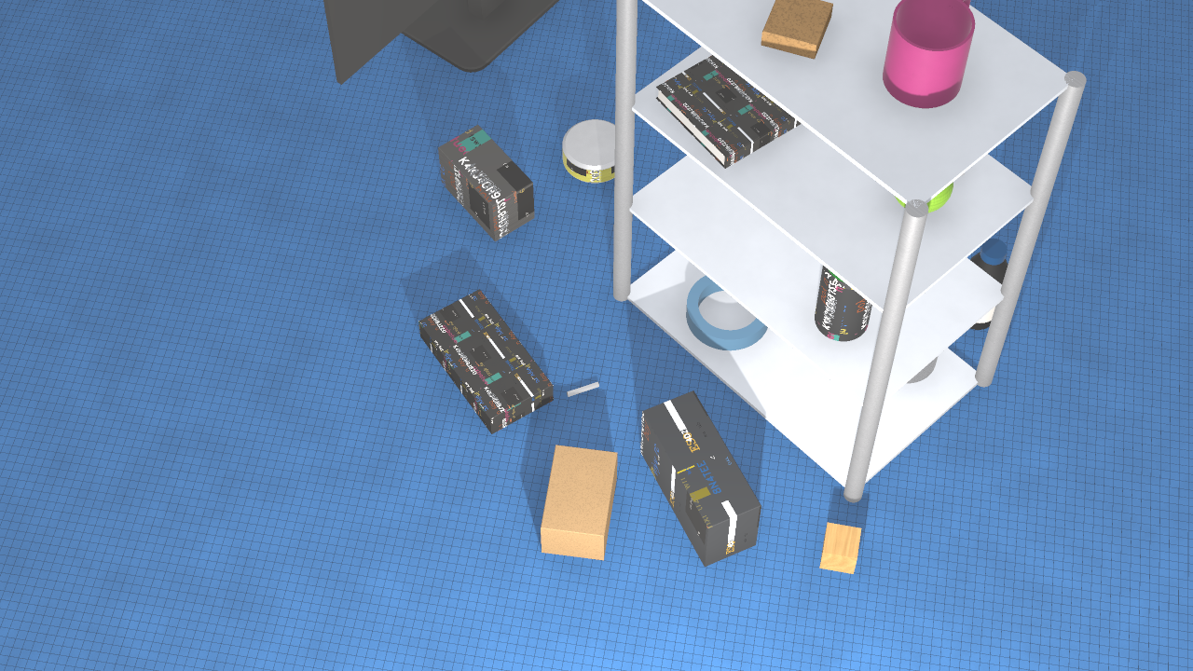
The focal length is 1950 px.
What depth does the camera see the mug at (x=925, y=66) at?
Answer: 6.0 feet
What depth does the camera see the can at (x=590, y=151) at?
Answer: 8.3 feet
What depth does the camera see the box at (x=700, y=478) at?
Answer: 7.2 feet
What depth does the camera see the surface at (x=478, y=140) at?
Answer: 8.1 feet
